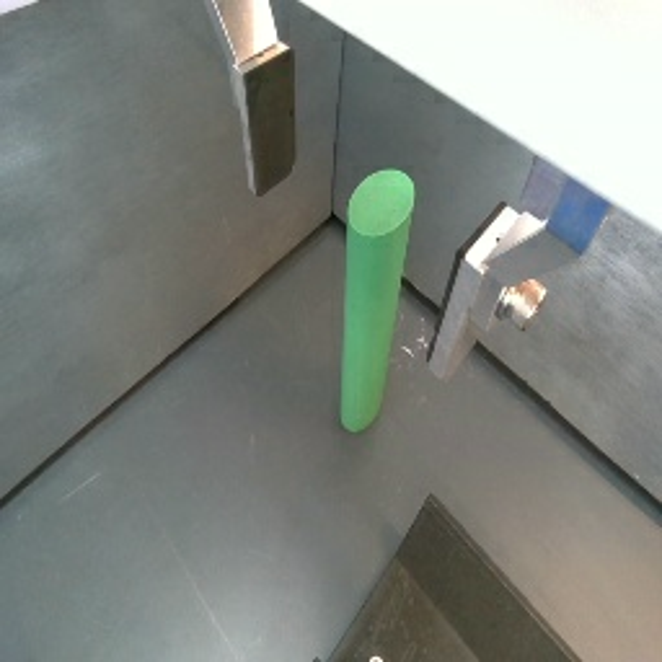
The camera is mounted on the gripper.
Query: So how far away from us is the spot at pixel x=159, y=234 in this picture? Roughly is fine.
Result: 0.33m
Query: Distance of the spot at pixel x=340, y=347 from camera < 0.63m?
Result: yes
